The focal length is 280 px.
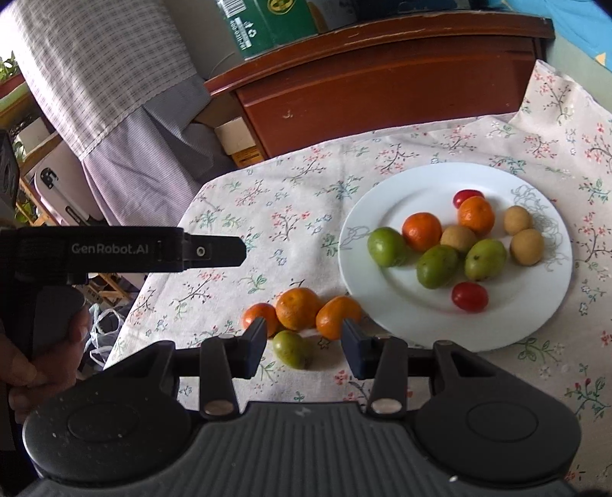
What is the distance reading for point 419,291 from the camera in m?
0.197

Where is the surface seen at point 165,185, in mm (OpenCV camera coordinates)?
(-307, -162, 571)

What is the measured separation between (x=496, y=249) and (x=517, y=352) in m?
0.074

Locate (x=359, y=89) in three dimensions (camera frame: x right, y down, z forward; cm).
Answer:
(7.6, -22.2, 32.4)

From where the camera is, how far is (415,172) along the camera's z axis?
10.82 inches

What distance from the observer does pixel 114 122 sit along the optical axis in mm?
455

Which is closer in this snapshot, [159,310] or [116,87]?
[159,310]

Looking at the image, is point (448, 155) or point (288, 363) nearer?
point (288, 363)

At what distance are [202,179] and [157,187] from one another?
0.108 meters

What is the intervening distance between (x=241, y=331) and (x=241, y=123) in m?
0.453

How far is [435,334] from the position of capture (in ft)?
0.541

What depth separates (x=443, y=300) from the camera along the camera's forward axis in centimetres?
18.4

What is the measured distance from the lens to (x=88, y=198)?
2.074 feet

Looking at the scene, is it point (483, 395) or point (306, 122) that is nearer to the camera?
point (483, 395)

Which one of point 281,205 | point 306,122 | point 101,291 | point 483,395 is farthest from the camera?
point 101,291

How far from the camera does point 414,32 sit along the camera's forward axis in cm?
23.3

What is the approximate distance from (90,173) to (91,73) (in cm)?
25.1

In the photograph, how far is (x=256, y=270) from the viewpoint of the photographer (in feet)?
0.950

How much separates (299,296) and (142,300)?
0.235 m

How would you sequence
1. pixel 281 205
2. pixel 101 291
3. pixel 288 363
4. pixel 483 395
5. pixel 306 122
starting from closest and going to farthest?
pixel 483 395, pixel 288 363, pixel 281 205, pixel 306 122, pixel 101 291

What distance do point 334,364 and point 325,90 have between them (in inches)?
13.08

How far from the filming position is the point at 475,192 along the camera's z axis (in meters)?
0.216

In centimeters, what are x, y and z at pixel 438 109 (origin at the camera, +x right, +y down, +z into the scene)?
(18.5, -20.2, 31.7)
